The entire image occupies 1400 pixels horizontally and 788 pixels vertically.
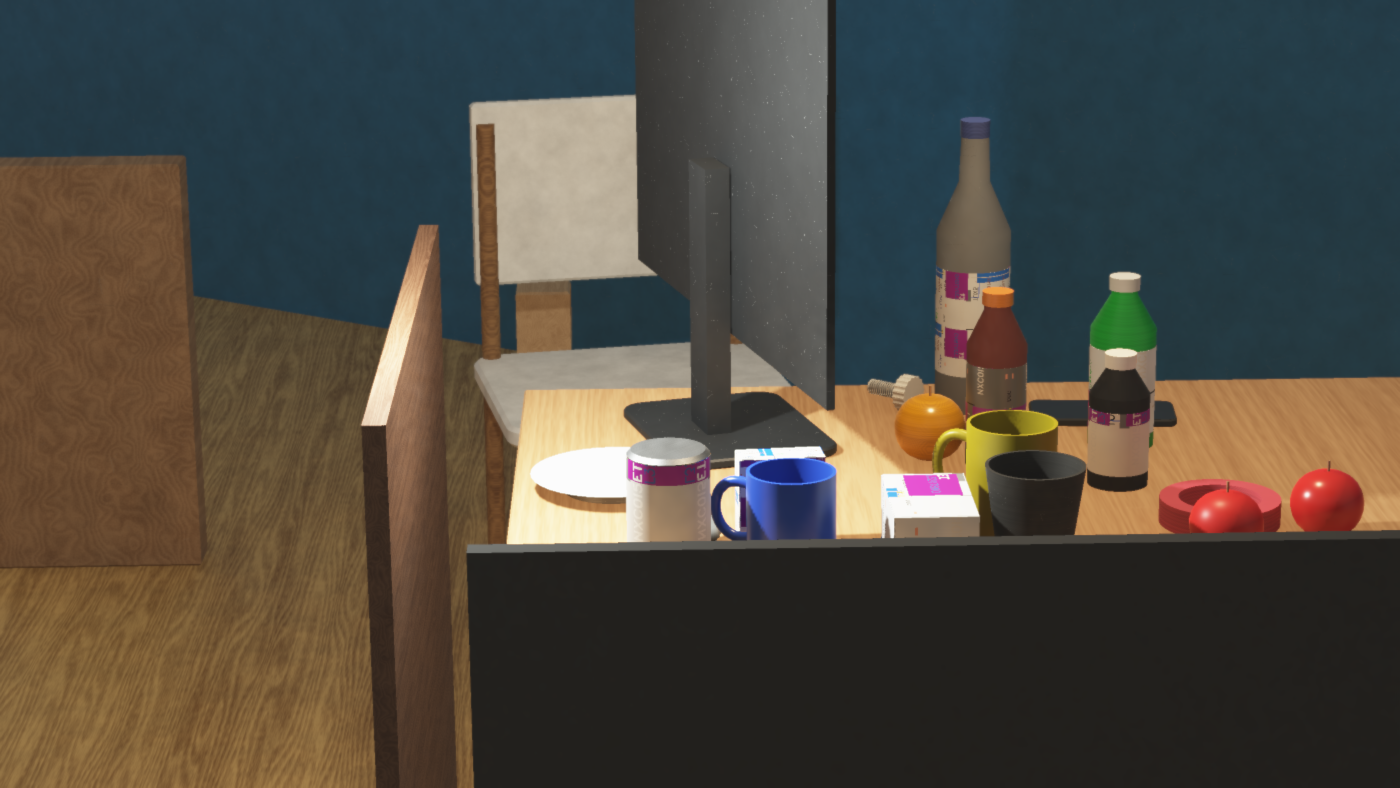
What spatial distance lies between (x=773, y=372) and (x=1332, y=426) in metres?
1.565

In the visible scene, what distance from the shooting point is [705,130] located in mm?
3097

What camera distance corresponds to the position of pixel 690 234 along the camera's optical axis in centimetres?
308.7

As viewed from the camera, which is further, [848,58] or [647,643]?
[848,58]

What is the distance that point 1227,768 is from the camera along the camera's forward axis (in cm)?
240.8

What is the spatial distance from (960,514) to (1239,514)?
0.251 metres

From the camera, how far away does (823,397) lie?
9.248 ft

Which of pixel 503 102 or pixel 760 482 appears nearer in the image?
pixel 760 482

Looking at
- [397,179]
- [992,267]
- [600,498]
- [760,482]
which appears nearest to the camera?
[760,482]

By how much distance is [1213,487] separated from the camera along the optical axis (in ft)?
9.444

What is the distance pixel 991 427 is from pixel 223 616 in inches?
93.43

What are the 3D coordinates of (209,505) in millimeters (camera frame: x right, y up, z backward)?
(-871, -198, -5505)

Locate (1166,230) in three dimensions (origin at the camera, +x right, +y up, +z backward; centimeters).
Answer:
(84.2, 29.5, -559.7)

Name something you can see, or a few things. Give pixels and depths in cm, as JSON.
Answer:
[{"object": "mug", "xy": [783, 500], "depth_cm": 268.6}, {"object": "bolt", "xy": [898, 389], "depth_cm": 318.4}]

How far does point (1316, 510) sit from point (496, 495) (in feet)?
7.083

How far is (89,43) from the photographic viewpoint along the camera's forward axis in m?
6.961

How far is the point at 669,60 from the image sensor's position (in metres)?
3.196

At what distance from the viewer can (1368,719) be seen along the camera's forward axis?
2.399m
